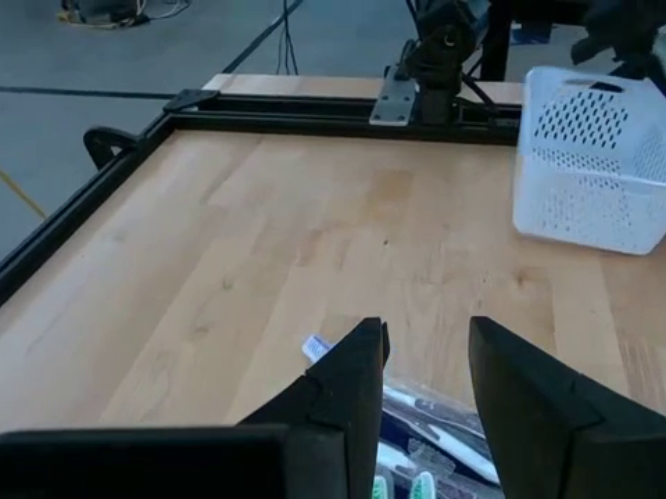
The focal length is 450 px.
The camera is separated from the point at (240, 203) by 51.0 cm.
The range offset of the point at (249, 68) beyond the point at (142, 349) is 258.4 cm.
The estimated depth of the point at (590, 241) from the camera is 37.2 cm.
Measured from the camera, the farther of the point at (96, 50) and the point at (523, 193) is the point at (96, 50).
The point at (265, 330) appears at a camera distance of 37.9 cm.
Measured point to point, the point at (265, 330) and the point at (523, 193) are 24.1 cm apart.
